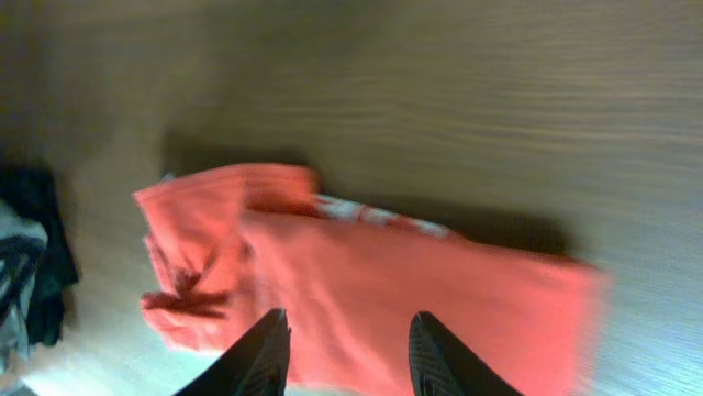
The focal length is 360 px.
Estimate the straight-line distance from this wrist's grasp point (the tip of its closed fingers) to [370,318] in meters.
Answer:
0.157

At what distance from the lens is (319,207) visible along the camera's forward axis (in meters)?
0.274

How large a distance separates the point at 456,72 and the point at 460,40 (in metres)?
0.019

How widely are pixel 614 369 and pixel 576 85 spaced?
0.547 ft

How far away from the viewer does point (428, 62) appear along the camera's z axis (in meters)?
0.231

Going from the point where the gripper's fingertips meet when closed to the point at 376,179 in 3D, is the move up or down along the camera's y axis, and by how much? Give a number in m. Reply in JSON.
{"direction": "up", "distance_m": 0.047}

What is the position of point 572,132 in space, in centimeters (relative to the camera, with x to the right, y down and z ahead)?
(12.7, -3.6, 20.0)

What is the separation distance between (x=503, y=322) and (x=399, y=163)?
0.121 metres

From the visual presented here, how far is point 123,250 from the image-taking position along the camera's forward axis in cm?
44.8

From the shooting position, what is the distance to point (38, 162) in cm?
52.4

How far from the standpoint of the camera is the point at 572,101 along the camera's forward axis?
0.647ft

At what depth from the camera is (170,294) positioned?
0.369 metres

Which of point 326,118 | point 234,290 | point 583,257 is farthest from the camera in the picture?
point 234,290

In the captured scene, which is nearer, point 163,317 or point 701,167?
point 701,167

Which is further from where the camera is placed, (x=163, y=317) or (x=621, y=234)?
(x=163, y=317)

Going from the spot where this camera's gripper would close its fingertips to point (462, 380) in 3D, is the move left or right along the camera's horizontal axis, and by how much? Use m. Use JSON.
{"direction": "right", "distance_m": 0.019}

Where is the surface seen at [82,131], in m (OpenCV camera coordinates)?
(-0.339, -0.083, 0.451)

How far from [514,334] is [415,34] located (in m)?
0.196

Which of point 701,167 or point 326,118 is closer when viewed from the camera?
point 701,167

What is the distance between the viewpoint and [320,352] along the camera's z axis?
0.264 m

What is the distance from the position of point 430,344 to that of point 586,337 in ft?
0.644

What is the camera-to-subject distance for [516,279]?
0.202 m

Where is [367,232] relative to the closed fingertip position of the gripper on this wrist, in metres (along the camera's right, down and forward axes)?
(0.013, -0.011, 0.146)

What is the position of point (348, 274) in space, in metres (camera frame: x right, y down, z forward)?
(0.000, 0.053, 0.244)

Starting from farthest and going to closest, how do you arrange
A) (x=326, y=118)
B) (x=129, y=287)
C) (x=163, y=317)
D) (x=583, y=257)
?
(x=129, y=287), (x=163, y=317), (x=326, y=118), (x=583, y=257)

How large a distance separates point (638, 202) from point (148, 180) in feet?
1.429

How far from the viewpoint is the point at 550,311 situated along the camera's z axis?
7.79 inches
